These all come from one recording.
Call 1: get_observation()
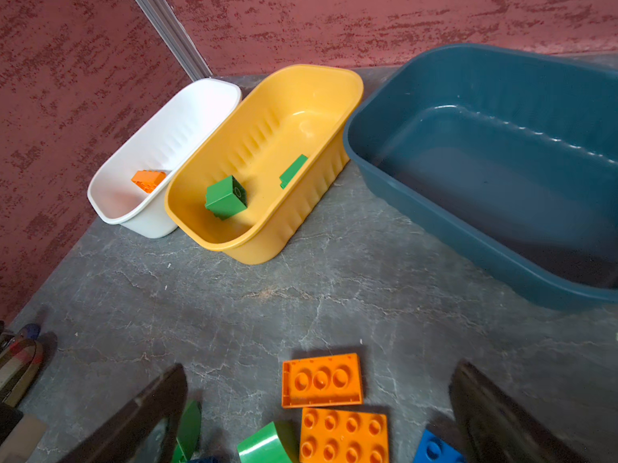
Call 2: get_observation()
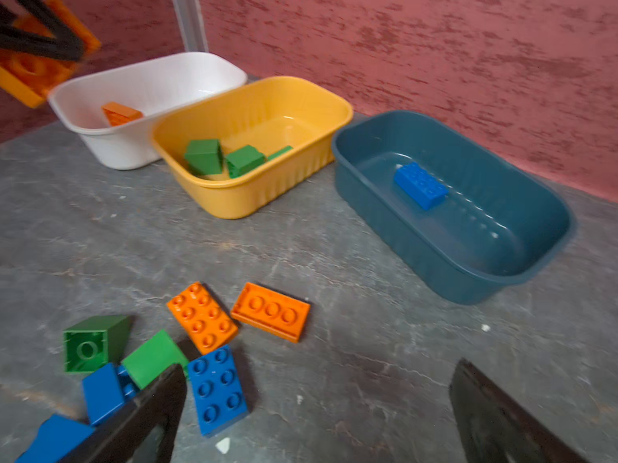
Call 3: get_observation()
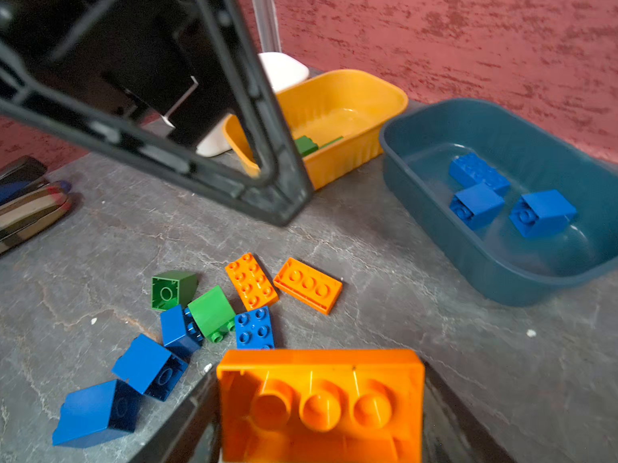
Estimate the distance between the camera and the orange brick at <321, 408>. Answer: 8.4 centimeters
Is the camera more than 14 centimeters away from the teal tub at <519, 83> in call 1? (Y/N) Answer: Y
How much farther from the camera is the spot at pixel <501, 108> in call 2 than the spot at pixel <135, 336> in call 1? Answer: 7.7 centimeters
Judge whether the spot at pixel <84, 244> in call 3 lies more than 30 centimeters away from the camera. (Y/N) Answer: Y
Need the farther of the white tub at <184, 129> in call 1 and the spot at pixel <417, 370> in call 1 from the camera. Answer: the white tub at <184, 129> in call 1
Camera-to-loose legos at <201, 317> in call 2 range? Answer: 24.3 centimeters
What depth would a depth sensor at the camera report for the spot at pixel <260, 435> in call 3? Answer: 8.6 centimeters
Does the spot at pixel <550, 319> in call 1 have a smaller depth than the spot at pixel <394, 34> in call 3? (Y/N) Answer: Y
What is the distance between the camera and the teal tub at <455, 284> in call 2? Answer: 23.6 centimeters
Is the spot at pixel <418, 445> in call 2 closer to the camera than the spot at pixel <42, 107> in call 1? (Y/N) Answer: Y
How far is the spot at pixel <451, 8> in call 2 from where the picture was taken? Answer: 35.9 centimeters
